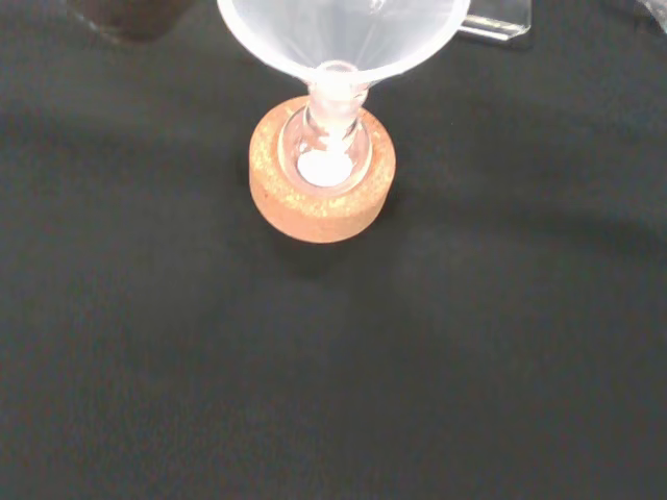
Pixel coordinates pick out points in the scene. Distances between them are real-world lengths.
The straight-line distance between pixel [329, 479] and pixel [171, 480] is 7 cm.
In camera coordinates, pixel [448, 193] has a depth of 38 cm.
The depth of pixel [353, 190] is 33 cm.
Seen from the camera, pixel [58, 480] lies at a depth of 28 cm.
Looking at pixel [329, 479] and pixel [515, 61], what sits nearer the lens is pixel [329, 479].
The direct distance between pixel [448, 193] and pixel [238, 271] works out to 13 cm.
